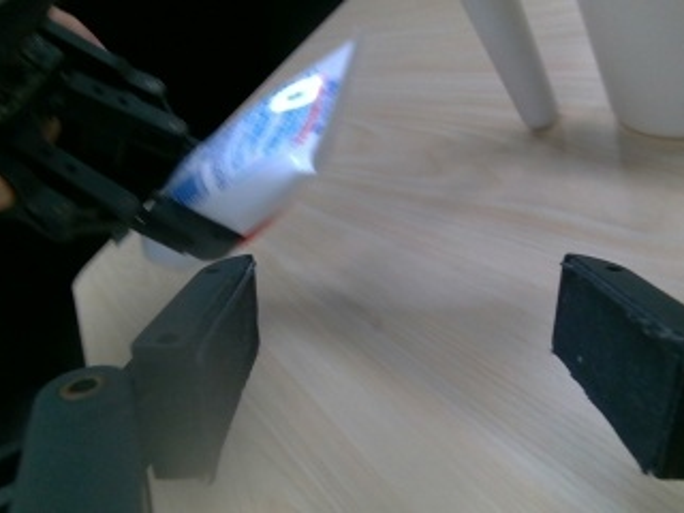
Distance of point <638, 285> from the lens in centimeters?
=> Roughly 8.0 cm from the viewpoint.
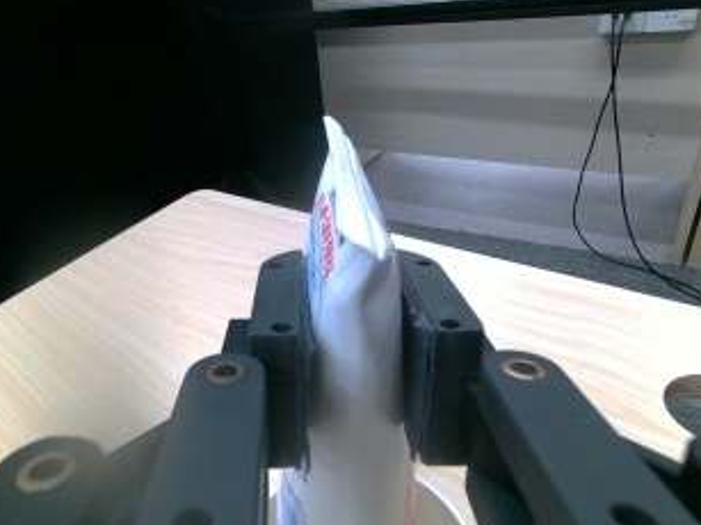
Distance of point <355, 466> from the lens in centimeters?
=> Roughly 8.4 cm from the viewpoint.
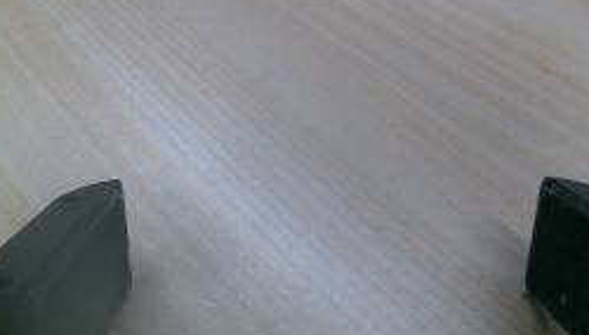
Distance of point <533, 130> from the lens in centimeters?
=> Roughly 12.3 cm from the viewpoint.
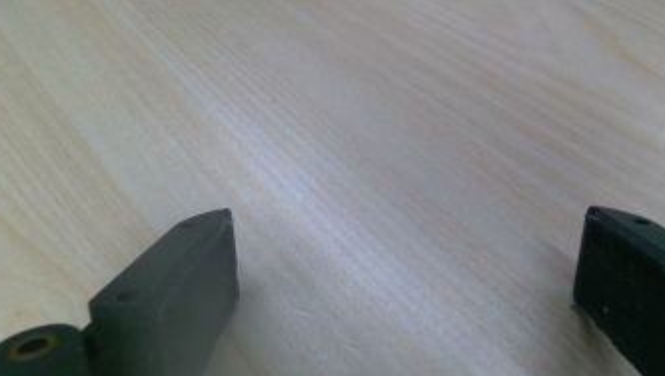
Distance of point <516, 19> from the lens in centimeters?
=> Roughly 14.8 cm from the viewpoint.
